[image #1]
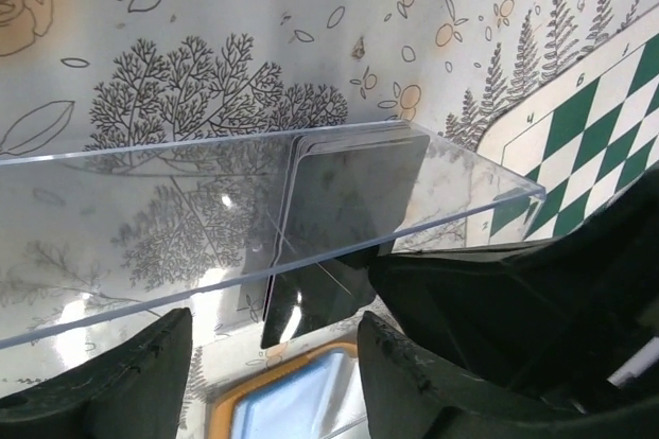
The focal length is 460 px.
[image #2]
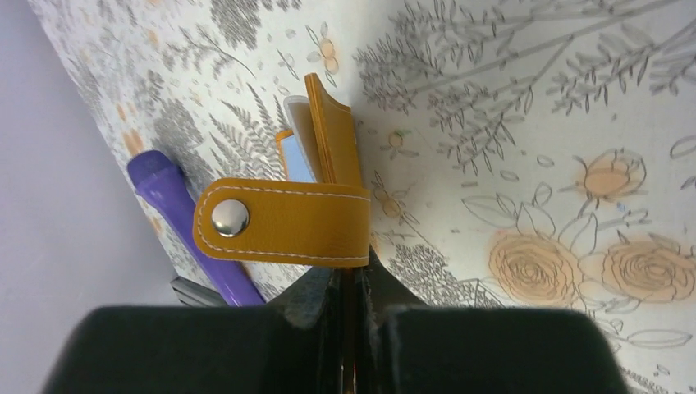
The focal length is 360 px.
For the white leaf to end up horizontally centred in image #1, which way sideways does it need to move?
right
